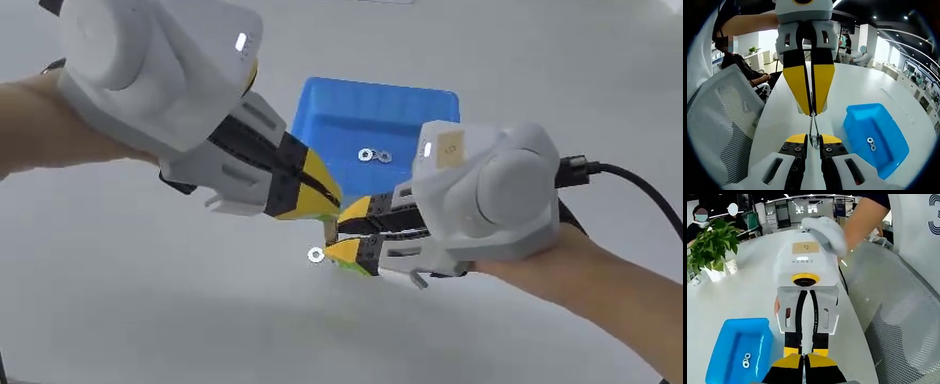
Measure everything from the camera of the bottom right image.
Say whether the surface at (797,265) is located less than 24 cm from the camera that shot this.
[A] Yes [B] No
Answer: [A] Yes
